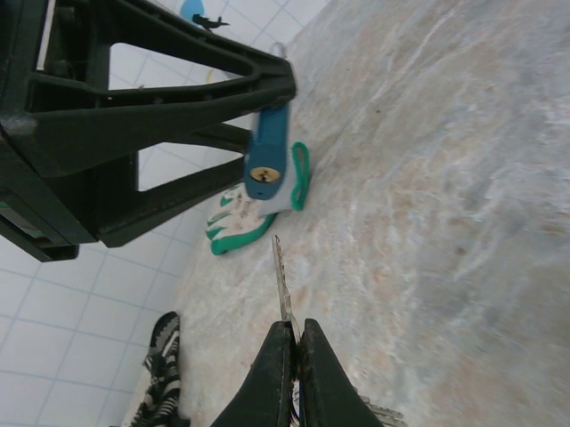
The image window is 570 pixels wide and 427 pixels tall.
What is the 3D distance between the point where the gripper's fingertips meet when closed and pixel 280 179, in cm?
5.8

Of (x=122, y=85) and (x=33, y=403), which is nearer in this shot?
(x=33, y=403)

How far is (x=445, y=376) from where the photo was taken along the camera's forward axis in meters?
0.155

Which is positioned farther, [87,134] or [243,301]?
[243,301]

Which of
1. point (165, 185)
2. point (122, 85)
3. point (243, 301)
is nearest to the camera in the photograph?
point (165, 185)

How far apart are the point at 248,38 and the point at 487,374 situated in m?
0.709

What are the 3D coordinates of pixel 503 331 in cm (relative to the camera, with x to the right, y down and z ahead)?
(8.9, 4.8, 14.2)

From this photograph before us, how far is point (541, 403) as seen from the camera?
12.3 cm

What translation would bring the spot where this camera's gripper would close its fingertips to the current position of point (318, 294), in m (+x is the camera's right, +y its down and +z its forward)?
(0.020, 0.024, 0.163)

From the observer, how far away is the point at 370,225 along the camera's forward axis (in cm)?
23.8

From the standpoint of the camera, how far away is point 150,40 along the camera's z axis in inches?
4.44

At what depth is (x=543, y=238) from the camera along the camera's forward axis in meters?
0.143

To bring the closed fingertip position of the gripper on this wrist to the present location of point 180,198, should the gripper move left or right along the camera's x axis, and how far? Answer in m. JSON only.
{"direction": "left", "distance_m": 0.044}

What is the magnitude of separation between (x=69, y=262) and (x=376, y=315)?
57.0 centimetres

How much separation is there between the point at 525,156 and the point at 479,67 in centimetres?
7.8

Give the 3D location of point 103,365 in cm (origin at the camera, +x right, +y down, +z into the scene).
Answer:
(-31.9, 26.2, 59.7)

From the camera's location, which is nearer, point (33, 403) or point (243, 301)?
point (243, 301)

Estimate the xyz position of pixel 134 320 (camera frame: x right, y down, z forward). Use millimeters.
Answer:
(-279, 193, 627)

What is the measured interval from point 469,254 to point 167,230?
0.597 metres

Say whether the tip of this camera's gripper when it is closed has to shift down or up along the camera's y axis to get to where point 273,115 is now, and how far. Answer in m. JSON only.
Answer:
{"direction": "up", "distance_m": 0.068}

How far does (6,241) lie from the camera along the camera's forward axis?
544mm

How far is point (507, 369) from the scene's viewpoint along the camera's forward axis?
13.6cm

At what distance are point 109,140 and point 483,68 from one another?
21.3cm

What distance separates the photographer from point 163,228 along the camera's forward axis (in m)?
0.667

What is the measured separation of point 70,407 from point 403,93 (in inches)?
26.74

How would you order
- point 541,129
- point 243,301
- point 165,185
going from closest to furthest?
point 165,185
point 541,129
point 243,301

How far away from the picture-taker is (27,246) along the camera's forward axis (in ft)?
0.415
